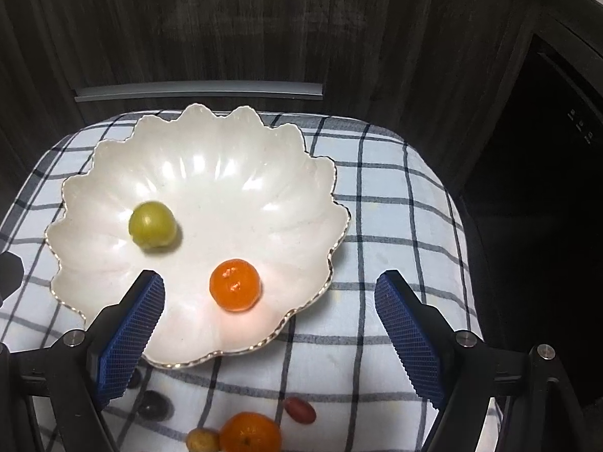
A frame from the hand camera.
width of the orange?
The orange is approximately 4.5 cm in width.
How far does the camera sit from the bowl?
From the lens, the bowl is about 32.1 cm away.
Q: distance between the grape at pixel (x=152, y=223) and the orange at pixel (x=235, y=285)?
From the grape to the orange it is 9.7 cm.
